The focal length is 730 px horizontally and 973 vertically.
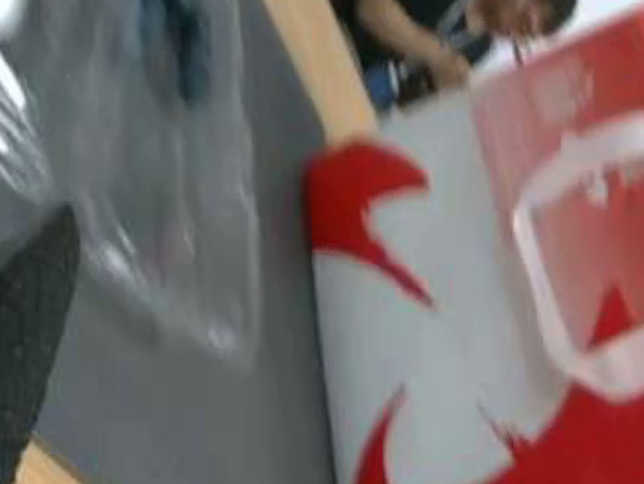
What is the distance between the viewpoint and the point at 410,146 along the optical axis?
537mm

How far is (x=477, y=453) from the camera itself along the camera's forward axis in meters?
0.44

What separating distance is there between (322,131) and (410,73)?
4.406ft

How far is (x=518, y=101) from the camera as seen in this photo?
516mm

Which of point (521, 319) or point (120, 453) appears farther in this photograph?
point (521, 319)

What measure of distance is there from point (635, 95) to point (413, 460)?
234mm

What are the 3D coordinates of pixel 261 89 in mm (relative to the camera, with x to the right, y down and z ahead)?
(-46, -86, 533)

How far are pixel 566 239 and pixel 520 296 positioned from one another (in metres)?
0.04

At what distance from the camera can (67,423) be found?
24.2cm

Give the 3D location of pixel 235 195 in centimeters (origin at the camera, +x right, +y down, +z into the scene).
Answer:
(-5.1, -2.1, 42.1)

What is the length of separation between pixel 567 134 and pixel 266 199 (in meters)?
0.21

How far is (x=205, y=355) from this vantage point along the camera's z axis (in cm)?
34.7

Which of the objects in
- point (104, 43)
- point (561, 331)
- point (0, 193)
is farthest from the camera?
point (561, 331)

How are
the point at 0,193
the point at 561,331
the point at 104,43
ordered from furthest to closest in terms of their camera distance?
the point at 561,331
the point at 104,43
the point at 0,193

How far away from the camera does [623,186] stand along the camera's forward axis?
1.513 feet

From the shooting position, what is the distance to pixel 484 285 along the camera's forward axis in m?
0.48

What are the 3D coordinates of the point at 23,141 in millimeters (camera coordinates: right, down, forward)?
(-106, -27, 251)

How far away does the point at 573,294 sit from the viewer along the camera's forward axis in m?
0.45

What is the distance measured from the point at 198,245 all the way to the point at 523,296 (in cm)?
21.7

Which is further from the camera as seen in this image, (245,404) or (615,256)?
(615,256)

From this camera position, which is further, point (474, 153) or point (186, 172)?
point (474, 153)

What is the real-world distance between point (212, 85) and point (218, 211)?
0.06 metres

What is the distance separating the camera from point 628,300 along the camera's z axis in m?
0.44
